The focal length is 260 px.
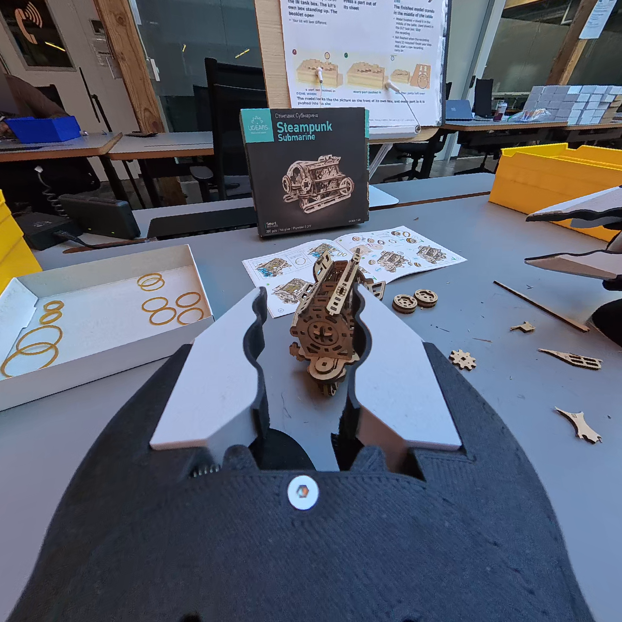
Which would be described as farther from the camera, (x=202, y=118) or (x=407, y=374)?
(x=202, y=118)

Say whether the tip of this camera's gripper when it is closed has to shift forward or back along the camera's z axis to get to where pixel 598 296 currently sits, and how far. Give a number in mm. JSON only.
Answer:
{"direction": "forward", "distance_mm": 167}

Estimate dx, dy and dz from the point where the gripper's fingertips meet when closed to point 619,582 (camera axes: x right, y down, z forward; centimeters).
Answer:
(15.8, 15.3, -1.9)

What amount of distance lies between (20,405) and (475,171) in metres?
4.226

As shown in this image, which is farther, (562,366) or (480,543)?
(562,366)

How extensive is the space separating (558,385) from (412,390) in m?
0.238

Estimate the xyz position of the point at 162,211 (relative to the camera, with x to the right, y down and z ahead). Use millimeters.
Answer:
(-309, -207, 544)

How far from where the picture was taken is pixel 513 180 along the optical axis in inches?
20.96

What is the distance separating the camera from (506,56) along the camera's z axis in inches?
163.11

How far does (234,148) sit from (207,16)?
3.189 meters

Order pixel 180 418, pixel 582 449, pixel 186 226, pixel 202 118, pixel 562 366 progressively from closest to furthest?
pixel 180 418 → pixel 582 449 → pixel 562 366 → pixel 186 226 → pixel 202 118

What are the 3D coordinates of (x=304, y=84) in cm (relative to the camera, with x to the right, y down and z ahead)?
(-1.1, -36.1, 41.6)

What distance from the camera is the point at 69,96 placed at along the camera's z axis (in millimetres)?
3118

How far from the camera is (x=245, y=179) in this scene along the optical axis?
4.110 feet

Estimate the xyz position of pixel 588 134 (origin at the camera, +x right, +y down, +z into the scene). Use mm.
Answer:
(2664, -1692, 2503)

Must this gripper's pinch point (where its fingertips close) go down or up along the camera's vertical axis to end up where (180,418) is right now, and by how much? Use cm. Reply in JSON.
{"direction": "down", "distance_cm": 4.2}

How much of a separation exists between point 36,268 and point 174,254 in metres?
0.179

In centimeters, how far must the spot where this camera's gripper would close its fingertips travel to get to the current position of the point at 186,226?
42.5

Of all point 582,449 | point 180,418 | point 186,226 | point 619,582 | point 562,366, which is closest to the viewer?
point 180,418

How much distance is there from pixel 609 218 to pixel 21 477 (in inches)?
20.42

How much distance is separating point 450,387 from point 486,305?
0.943 ft

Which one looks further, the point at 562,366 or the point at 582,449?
the point at 562,366

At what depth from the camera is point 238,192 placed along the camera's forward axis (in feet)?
4.165

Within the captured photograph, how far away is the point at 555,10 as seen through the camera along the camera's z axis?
393.1 centimetres

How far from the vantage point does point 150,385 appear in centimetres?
7.8

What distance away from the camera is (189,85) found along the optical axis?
315.1 cm

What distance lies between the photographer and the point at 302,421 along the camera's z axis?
199mm
